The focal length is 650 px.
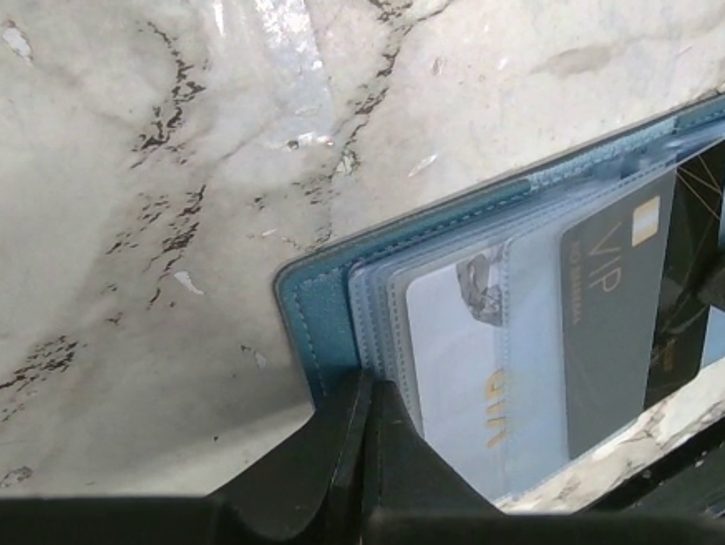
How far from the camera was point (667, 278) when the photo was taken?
0.553ft

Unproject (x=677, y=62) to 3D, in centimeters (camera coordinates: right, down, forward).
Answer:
(7.1, -4.7, 14.5)

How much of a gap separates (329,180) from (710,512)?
1.002ft

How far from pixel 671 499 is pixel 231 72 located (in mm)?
283

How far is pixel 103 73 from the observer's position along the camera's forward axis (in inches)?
3.80

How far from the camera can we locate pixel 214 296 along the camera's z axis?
12.4 centimetres

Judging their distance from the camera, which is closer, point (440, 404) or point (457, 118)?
point (457, 118)

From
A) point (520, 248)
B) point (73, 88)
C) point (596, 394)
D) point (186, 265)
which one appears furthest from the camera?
point (596, 394)

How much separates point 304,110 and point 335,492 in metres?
0.064

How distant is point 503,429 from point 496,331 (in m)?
0.034

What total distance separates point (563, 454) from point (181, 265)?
0.415ft

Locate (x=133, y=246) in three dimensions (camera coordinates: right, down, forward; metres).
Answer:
(-0.039, -0.004, 0.112)

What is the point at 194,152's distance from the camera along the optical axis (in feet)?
0.355

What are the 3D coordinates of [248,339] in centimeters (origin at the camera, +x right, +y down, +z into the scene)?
(-2.3, 1.4, 13.2)

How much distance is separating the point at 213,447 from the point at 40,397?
0.127 ft

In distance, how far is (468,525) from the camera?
0.031m

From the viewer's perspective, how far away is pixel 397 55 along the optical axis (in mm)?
115

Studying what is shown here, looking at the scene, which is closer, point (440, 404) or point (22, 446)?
point (22, 446)

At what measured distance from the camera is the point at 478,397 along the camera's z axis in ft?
0.513

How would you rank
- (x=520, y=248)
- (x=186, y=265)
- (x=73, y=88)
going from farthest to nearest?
(x=520, y=248) → (x=186, y=265) → (x=73, y=88)

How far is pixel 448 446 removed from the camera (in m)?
0.161

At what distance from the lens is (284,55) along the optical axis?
107mm
